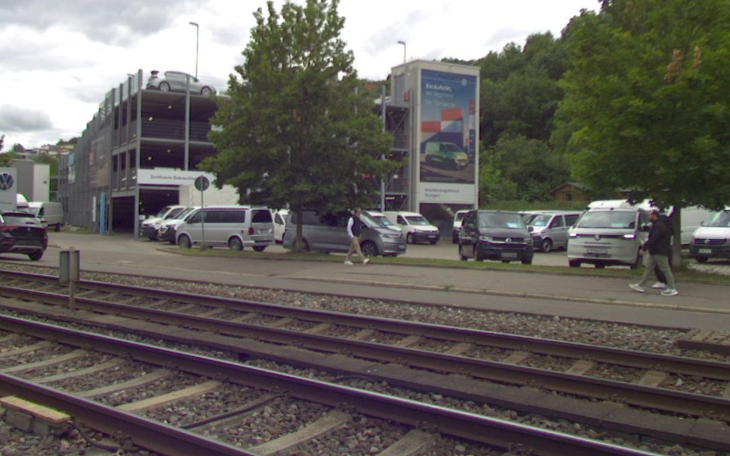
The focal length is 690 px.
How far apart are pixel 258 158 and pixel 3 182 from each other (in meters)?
17.6

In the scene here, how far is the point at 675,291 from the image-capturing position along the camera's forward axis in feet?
50.5

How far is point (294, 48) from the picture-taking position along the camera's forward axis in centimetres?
2390

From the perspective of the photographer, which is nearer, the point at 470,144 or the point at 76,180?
the point at 470,144

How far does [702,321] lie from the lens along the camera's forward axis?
11.1 m

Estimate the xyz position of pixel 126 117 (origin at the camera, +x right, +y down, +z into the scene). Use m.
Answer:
(-16.84, -7.58, 46.71)

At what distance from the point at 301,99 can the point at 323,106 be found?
1327mm

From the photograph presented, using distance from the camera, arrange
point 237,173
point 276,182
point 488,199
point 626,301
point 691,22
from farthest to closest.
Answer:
point 488,199 → point 237,173 → point 276,182 → point 691,22 → point 626,301

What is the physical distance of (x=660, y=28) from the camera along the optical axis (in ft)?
60.4

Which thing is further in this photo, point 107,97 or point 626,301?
point 107,97

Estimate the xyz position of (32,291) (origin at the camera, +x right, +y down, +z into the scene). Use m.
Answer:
(-6.10, 1.14, 12.16)

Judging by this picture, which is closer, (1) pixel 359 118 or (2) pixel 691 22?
(2) pixel 691 22

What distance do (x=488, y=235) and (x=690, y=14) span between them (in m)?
9.19

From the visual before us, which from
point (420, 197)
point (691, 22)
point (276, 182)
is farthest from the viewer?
point (420, 197)

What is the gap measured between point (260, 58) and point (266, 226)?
905 cm

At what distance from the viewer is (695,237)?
97.2ft

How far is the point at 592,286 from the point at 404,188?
29.5 m

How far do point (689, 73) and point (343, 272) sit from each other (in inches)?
376

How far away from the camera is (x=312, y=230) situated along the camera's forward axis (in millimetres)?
27557

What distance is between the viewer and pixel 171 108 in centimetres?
4422

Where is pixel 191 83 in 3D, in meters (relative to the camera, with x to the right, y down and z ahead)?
(-10.44, -8.43, 40.08)

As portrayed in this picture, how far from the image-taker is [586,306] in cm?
1351

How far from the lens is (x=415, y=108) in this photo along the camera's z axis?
44528mm
